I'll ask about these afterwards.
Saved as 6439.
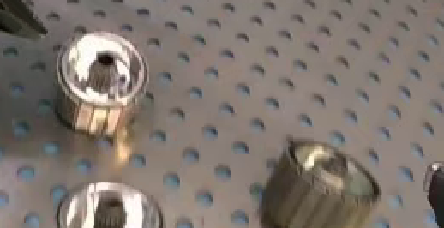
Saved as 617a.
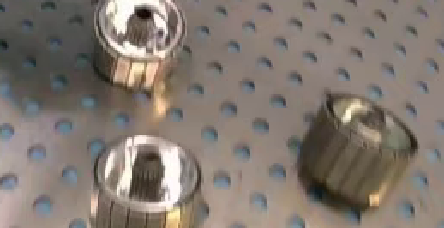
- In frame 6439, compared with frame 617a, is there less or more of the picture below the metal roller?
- Less.
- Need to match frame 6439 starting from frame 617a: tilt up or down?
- Up.
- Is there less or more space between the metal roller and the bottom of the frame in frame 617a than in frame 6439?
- More.
